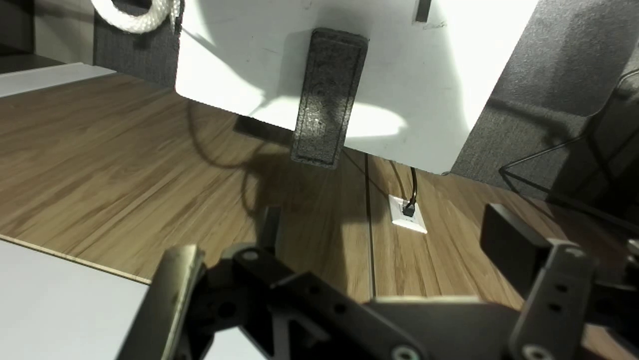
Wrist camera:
### which one closer to camera, the outlet @ x=401, y=217 or the spot at x=83, y=52?
I'd say the outlet @ x=401, y=217.

### How far does the camera sit from the white slab @ x=424, y=80?
Looks like 34.5 centimetres.

### Is the spot at x=107, y=301 further away from the camera than the spot at x=380, y=110? True or false?
True

### In this image, is the spot at x=226, y=166 over 200 centimetres away from the camera? True or false?
False

### how far away is the spot at x=158, y=76 from the camera in this shot
138.5 centimetres.

### Going by depth from the camera, is the spot at x=249, y=100 the nearer one relative to the spot at x=76, y=72? True or false?
True

### what is distance between the spot at x=83, y=52 and the white slab @ x=424, y=80
approx 148.9 centimetres

